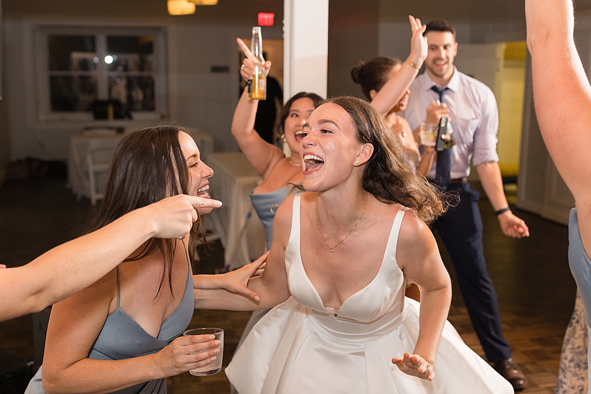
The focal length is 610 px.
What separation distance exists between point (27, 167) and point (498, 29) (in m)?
7.50

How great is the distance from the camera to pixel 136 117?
10.8 meters

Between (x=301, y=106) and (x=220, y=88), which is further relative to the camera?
(x=220, y=88)

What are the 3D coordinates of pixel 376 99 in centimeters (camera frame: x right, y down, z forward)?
(36, -43, 272)

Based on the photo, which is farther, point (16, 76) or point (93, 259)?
point (16, 76)

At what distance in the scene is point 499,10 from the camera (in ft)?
24.9

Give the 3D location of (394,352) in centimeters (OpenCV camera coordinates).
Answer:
(30, 48, 188)

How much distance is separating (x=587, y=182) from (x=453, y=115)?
221 centimetres

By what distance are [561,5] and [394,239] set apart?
2.84 feet

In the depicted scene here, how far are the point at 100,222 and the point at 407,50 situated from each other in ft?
21.5

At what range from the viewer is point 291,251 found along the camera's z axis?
1.91 metres

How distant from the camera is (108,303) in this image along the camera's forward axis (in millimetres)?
1468

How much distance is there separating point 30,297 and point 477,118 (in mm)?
2694

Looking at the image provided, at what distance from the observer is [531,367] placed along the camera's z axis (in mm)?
3237

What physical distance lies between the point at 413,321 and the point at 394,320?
0.10 m

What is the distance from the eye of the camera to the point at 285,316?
2105 mm

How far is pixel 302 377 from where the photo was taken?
1.85 m

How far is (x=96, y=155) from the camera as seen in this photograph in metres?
7.75

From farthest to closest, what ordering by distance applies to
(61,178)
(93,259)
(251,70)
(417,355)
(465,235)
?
(61,178), (465,235), (251,70), (417,355), (93,259)

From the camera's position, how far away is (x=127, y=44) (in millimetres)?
10833

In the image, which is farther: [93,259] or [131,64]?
[131,64]

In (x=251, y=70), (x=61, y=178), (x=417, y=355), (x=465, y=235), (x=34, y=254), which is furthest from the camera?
(x=61, y=178)

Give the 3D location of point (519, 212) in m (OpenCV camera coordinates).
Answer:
(2.63, 0.18, 7.26)
